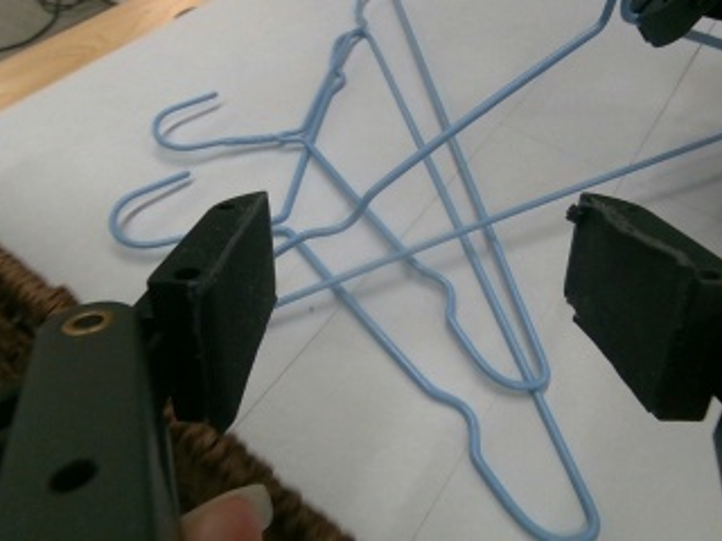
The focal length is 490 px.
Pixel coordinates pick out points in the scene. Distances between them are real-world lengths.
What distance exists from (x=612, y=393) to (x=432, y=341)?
91mm

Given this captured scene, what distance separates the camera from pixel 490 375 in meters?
0.235

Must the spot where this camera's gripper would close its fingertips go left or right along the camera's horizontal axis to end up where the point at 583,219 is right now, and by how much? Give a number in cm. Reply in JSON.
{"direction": "right", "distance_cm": 3.7}

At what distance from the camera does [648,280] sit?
82 mm

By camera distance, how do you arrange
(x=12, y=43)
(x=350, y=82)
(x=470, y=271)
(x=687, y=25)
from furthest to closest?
(x=12, y=43) > (x=350, y=82) > (x=470, y=271) > (x=687, y=25)

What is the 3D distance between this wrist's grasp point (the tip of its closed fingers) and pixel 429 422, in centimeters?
14.2

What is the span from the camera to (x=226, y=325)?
0.084m

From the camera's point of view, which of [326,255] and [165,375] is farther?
[326,255]

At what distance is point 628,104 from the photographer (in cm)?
35.6

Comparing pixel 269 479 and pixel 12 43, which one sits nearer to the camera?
pixel 269 479

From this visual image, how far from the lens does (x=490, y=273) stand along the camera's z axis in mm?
273

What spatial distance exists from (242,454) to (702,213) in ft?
1.031

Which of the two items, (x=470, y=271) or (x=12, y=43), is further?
(x=12, y=43)

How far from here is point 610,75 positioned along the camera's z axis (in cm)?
37.7

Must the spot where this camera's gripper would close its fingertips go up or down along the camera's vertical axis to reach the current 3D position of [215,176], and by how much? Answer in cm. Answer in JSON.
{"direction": "up", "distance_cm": 5.6}

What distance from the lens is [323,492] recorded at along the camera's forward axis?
0.687 feet

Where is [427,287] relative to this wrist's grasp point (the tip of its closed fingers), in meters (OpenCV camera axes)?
(0.026, 0.014, 0.162)

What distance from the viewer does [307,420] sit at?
0.747 feet

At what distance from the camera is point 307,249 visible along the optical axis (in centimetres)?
28.5

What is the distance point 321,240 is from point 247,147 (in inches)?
3.85

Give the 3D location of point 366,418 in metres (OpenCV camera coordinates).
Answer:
(0.003, 0.069, 0.227)

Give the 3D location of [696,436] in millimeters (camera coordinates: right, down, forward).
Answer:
(156, 77, 217)

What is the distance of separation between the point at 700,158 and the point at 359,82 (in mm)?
251

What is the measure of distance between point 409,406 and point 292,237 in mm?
120

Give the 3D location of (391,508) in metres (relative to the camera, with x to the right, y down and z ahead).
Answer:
(0.013, 0.100, 0.205)

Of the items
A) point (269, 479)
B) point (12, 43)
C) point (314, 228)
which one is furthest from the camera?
point (12, 43)

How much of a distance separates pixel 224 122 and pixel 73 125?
10.5cm
